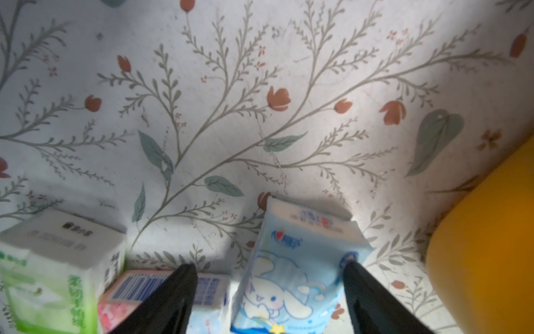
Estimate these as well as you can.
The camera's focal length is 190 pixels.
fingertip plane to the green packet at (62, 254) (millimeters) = 8
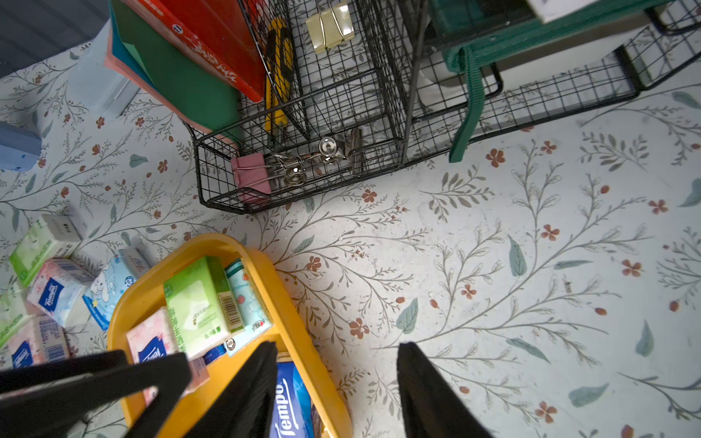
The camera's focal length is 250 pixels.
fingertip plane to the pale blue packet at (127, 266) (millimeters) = 175
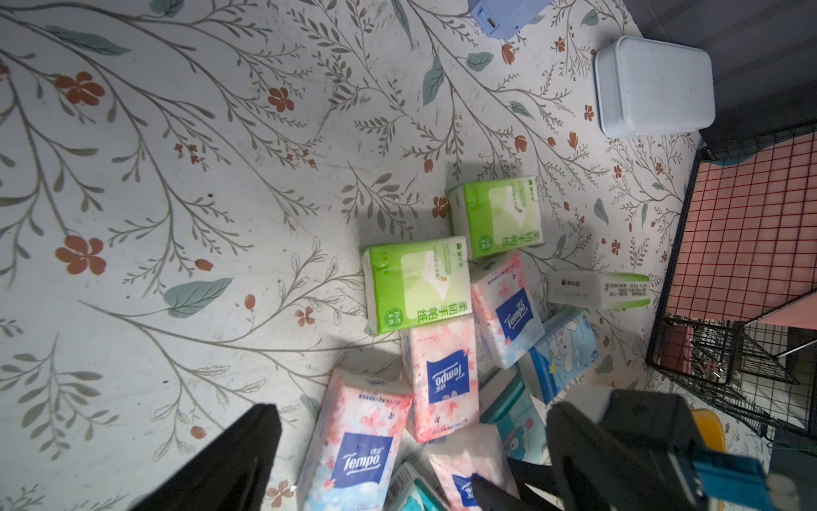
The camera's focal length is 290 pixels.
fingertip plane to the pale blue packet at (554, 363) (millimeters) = 118
